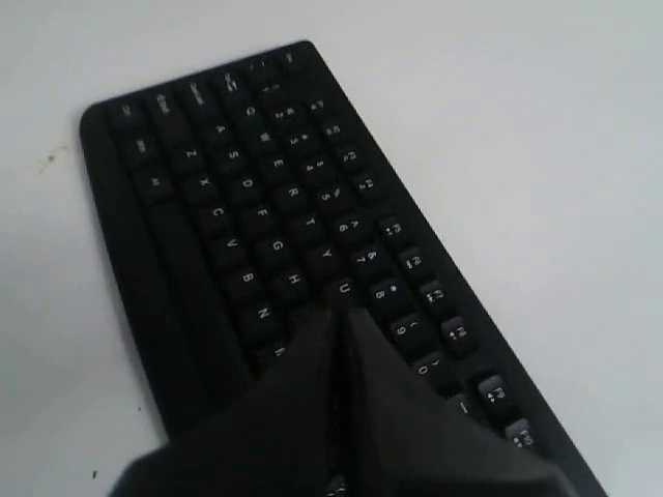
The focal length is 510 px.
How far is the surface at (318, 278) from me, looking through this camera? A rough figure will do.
235 mm
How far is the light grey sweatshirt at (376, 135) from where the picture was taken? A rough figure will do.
I can't spot any light grey sweatshirt.
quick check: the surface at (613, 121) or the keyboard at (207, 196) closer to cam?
The keyboard at (207, 196)
